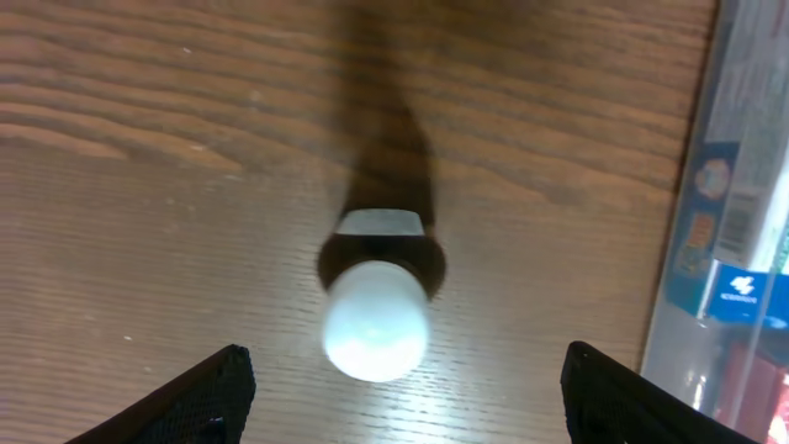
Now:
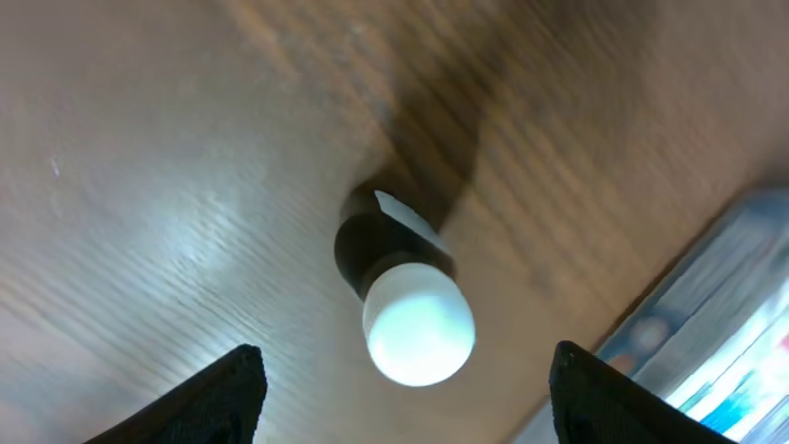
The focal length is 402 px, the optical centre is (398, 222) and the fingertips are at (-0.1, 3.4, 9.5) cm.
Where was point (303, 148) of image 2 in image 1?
[279, 215]
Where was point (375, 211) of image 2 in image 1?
[335, 236]
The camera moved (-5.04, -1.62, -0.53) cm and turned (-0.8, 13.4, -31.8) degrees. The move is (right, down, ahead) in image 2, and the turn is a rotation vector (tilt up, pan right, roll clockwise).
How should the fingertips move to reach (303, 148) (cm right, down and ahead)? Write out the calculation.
Match in image 1: (279, 215)
Lens distortion: small
Without the rotation = (279, 215) rotated by (0.8, -13.4, 31.8) degrees = (198, 114)
Parallax in x = 198 − 303 = -105 px
Pixels from centre = 198 − 398 = -200 px
Depth = (focal length × move right − pixels from centre × move ahead) / parallax = (402 × (-5.04) − (-200) × (-0.53)) / (-105) = (-2026.08 − 106) / (-105) = -2132.08 / (-105) = 20.3 cm
Right of the camera = (x − centre x) × depth / focal length = (303 − 398) × 20.3 / 402 = -4.8 cm
Down from the camera = (y − centre y) × depth / focal length = (148 − 222) × 20.3 / 402 = -3.7 cm
From the fingertips = (right, down, depth) − fingertips = (-4.8, -3.7, 20.3) − (-0.1, 3.4, 9.5) = (-4.7, -7.1, 10.8) cm
Would closing now pinch that exact spot? no
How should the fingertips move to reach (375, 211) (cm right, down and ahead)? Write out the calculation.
Match in image 1: (335, 236)
Lens distortion: small
Without the rotation = (335, 236) rotated by (0.8, -13.4, 31.8) degrees = (242, 167)
Parallax in x = 242 − 375 = -133 px
Pixels from centre = 242 − 398 = -156 px
Depth = (focal length × move right − pixels from centre × move ahead) / parallax = (402 × (-5.04) − (-156) × (-0.53)) / (-133) = (-2026.08 − 82.68) / (-133) = -2108.76 / (-133) = 15.9 cm
Right of the camera = (x − centre x) × depth / focal length = (375 − 398) × 15.9 / 402 = -0.9 cm
Down from the camera = (y − centre y) × depth / focal length = (211 − 222) × 15.9 / 402 = -0.4 cm
From the fingertips = (right, down, depth) − fingertips = (-0.9, -0.4, 15.9) − (-0.1, 3.4, 9.5) = (-0.8, -3.8, 6.4) cm
Would closing now pinch that exact spot? no
